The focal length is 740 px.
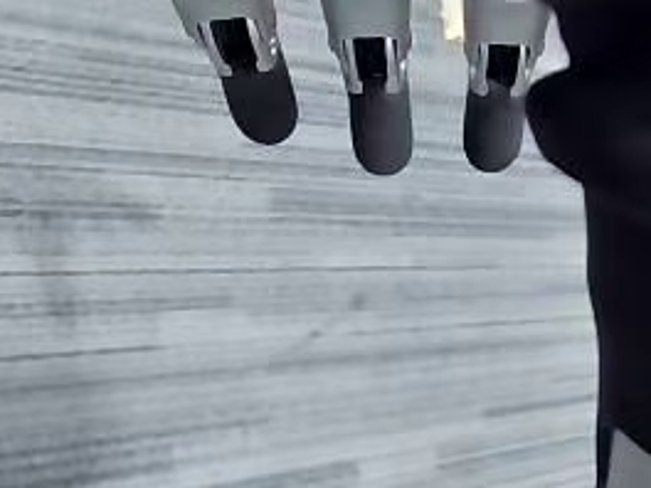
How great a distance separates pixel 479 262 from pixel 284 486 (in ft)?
0.87

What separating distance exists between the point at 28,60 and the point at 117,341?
0.670ft

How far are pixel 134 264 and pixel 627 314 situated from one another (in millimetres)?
553

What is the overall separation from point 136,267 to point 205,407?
0.381 ft

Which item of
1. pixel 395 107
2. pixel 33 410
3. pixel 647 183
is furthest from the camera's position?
pixel 33 410

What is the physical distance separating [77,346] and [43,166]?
12.7cm

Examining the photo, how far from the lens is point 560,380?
72.9cm

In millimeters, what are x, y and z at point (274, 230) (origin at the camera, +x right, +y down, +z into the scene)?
(-37, -11, 639)

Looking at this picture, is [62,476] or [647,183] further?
[62,476]

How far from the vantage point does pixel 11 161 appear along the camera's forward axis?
0.58 meters

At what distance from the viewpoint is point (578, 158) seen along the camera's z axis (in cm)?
6.6

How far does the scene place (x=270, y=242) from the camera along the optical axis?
63.6 cm

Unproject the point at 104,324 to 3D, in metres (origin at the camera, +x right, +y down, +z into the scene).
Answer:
(-0.149, 0.057, 0.590)

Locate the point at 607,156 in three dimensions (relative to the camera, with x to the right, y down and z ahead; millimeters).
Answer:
(24, -8, 62)

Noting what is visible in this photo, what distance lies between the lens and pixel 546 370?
72.4 centimetres

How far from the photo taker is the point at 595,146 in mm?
63

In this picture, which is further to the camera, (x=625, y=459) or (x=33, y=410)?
(x=33, y=410)

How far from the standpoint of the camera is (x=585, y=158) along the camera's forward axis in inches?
2.57

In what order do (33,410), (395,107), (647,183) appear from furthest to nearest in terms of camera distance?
(33,410)
(395,107)
(647,183)

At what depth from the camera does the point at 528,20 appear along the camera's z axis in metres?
0.14

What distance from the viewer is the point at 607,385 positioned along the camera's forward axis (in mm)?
80

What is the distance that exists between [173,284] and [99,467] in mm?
136

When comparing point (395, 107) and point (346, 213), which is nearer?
point (395, 107)
